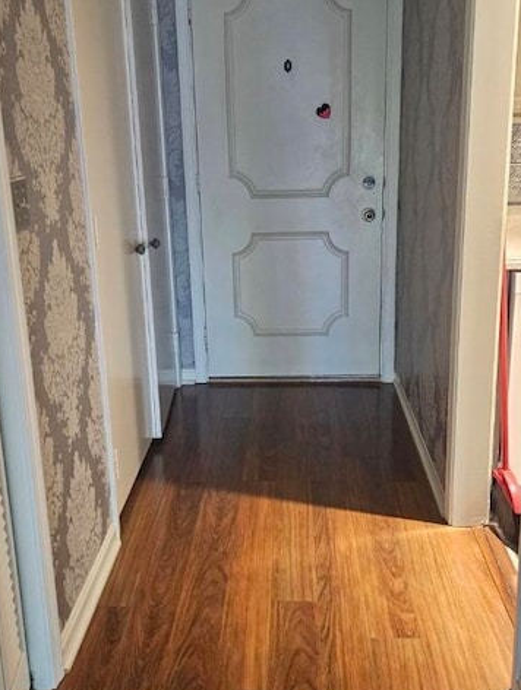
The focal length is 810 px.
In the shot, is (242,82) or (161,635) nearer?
(161,635)

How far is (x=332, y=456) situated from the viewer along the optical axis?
320cm

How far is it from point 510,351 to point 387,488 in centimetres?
66

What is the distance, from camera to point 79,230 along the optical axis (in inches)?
90.1

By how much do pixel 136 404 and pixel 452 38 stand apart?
1702mm

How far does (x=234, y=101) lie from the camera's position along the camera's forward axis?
12.4 ft

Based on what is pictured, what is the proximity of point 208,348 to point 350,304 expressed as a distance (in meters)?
0.75

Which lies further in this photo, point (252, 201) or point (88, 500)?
point (252, 201)

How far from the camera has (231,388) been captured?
4048mm

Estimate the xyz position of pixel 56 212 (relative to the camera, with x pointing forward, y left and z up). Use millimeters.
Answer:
(2073, 522, 339)

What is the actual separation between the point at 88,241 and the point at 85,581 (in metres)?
0.97

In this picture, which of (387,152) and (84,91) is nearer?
(84,91)

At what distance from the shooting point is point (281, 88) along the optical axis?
374cm

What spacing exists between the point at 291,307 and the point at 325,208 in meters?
0.52

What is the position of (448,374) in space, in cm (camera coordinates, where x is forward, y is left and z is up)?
(259, -61, -10)

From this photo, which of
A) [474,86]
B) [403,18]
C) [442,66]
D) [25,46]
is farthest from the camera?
[403,18]

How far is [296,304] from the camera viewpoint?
402 cm

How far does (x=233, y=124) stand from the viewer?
380 cm

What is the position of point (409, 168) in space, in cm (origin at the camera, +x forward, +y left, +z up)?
(351, -64, 76)

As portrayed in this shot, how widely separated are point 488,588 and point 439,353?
830 mm

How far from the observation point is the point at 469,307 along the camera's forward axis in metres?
2.42

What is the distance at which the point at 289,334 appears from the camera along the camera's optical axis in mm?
4064

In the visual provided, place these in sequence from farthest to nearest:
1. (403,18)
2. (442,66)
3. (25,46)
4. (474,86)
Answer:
(403,18), (442,66), (474,86), (25,46)
